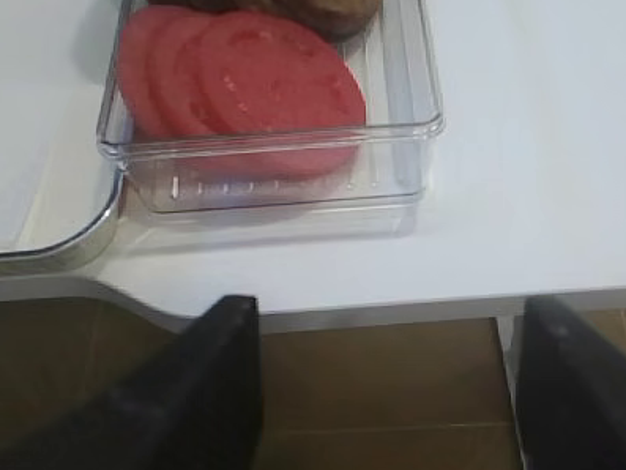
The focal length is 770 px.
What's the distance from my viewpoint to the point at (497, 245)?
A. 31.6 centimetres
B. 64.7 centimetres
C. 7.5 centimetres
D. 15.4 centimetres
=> A.
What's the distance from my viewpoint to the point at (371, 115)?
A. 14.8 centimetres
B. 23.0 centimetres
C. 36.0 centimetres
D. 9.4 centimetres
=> C.
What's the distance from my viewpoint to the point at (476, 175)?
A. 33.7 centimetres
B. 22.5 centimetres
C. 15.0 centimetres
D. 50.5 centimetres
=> A.
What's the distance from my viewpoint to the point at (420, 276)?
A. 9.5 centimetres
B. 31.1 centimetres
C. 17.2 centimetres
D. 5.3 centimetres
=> B.
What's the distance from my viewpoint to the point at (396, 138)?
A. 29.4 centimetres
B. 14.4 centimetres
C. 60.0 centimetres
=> A.
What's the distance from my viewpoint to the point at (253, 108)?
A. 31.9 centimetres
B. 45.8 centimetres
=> A.
